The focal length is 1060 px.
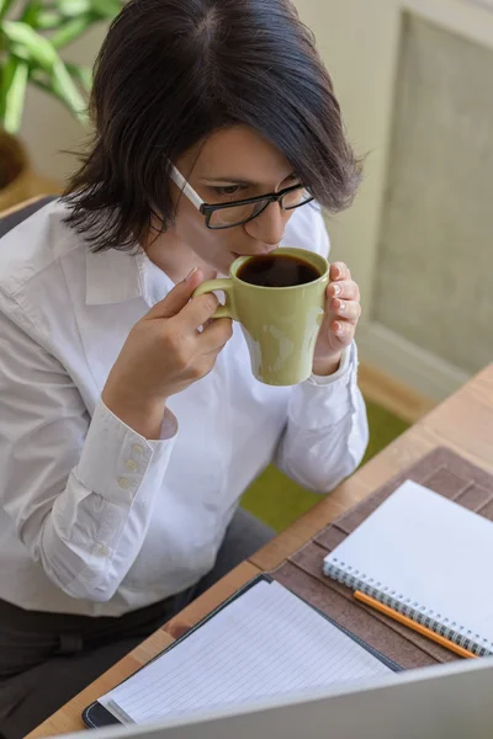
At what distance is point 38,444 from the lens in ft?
3.89

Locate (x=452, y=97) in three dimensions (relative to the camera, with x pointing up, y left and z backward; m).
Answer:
(0.54, -0.41, -2.11)

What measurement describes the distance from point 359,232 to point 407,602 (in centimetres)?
145

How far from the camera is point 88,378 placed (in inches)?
46.8

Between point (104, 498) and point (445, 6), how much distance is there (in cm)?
133

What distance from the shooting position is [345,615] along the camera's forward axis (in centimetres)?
111

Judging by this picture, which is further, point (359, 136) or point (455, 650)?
point (359, 136)

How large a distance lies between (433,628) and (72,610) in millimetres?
478

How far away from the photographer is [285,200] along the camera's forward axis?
42.7 inches

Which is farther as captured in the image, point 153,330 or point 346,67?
point 346,67

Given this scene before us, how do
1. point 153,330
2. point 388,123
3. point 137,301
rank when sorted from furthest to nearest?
1. point 388,123
2. point 137,301
3. point 153,330

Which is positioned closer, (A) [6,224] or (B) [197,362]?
(B) [197,362]

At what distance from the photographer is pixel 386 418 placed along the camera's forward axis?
250 cm

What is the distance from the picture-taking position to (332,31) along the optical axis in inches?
89.0

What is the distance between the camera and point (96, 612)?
1.33 metres

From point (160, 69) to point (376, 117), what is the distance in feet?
4.27

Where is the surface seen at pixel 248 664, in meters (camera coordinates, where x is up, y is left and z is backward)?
(-0.29, 0.00, -1.05)

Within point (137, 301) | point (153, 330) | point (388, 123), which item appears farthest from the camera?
point (388, 123)

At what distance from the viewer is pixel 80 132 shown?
10.3ft

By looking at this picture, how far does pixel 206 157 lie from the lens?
3.45 ft

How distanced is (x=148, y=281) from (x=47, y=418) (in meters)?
0.19

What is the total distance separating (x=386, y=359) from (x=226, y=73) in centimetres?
162

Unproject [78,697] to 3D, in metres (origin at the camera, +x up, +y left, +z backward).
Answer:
(-0.32, 0.16, -1.03)
